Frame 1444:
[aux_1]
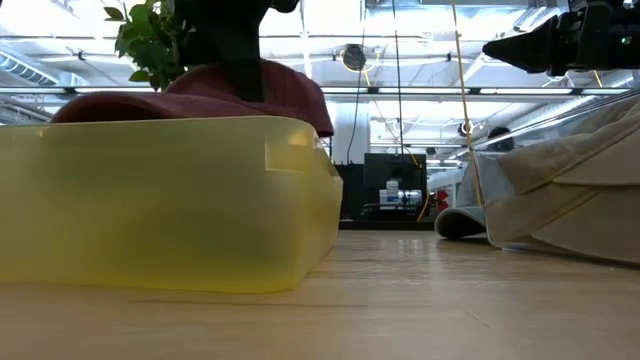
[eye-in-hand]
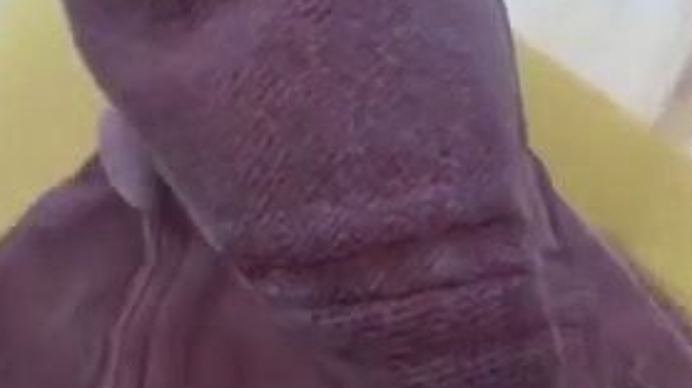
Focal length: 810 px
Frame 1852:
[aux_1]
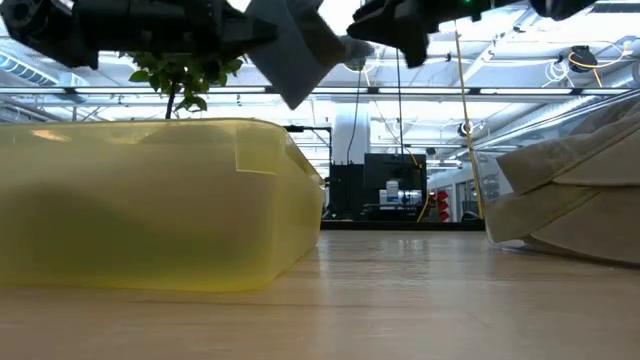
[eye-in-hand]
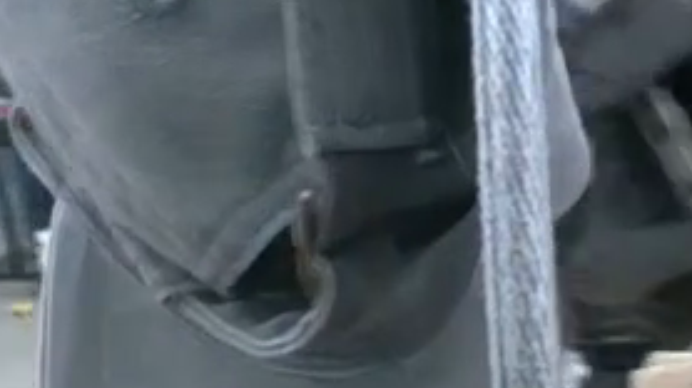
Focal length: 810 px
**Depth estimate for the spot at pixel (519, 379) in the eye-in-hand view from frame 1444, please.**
Roughly 75mm

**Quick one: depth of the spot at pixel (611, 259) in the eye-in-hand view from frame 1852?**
Roughly 188mm

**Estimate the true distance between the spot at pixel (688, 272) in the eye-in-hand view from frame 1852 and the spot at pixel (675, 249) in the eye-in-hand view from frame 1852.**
Roughly 6mm

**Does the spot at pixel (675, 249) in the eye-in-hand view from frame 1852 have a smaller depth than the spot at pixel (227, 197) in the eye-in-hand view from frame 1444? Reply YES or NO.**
NO

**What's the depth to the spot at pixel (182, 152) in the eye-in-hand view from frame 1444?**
Roughly 79mm

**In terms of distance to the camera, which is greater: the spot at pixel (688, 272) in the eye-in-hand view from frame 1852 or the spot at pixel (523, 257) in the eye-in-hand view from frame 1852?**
The spot at pixel (688, 272) in the eye-in-hand view from frame 1852

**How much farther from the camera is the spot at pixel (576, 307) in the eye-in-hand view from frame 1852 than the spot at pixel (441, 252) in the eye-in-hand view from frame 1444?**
105mm

